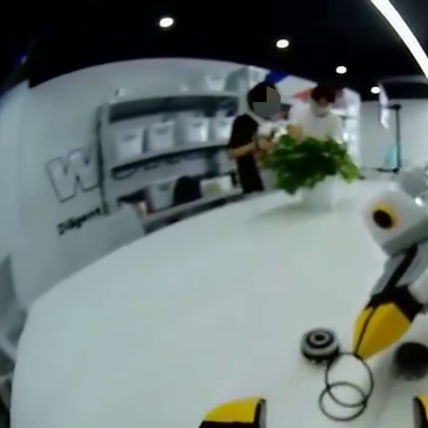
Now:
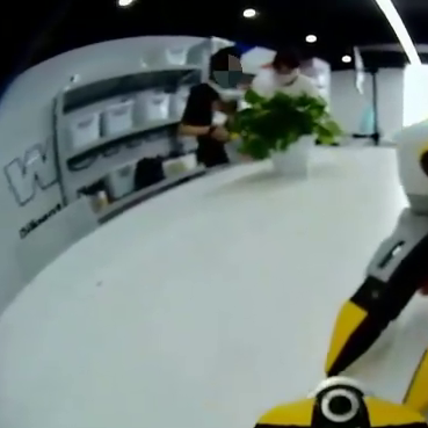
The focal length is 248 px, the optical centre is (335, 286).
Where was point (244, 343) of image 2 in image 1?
[276, 315]
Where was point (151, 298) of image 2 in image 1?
[212, 290]
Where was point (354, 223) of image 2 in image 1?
[357, 251]
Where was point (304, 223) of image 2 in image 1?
[321, 250]
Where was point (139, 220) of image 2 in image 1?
[188, 235]
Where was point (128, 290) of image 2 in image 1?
[191, 284]
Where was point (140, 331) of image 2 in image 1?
[206, 307]
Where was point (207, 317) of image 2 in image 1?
[253, 301]
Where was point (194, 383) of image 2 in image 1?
[244, 332]
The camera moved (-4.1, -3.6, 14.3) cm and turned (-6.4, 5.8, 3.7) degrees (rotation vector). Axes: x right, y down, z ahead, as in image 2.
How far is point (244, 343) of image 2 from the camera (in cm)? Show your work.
Match in image 1: (276, 315)
Lens distortion: too large to triangulate
Depth ~ 18.2 cm
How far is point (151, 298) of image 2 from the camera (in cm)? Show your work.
Match in image 1: (212, 290)
Lens distortion: too large to triangulate
Depth ~ 23.3 cm
